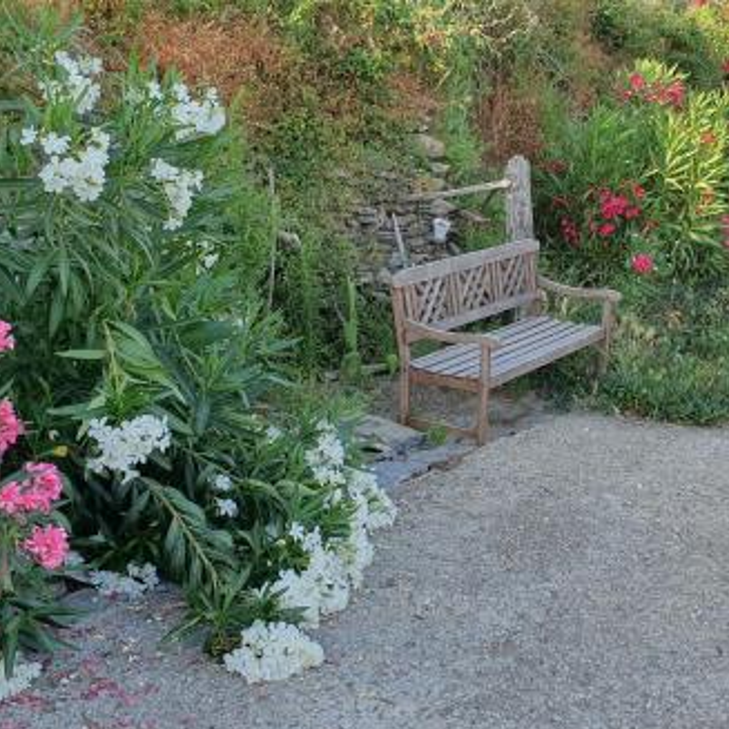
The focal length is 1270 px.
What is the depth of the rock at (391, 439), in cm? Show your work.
Endpoints: (360, 419), (420, 443)
Real span ≈ 31.3 cm
Apparent span = √((420 − 360)² + (443 − 419)²) = 65 px
Depth = focal length × real span ÷ apparent span = 1270 × 31.3 ÷ 65 = 611.6 cm
